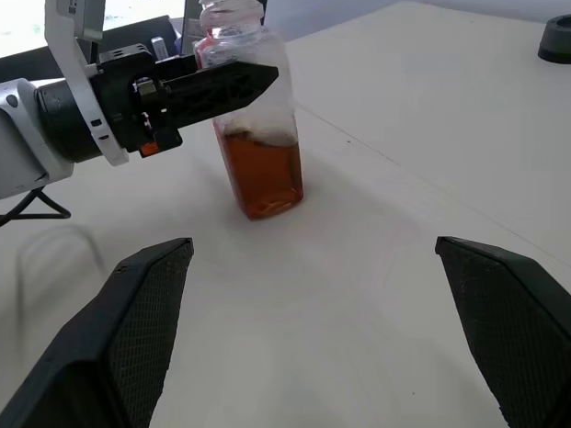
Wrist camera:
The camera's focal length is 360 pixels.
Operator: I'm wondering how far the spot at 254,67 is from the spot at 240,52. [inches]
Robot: 0.5
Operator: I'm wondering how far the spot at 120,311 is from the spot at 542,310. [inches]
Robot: 2.9
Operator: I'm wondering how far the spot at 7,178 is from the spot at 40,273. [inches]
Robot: 4.4
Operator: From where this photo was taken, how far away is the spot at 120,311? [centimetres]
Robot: 6.2
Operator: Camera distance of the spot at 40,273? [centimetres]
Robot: 28.8
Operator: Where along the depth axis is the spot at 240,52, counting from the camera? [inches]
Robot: 8.6
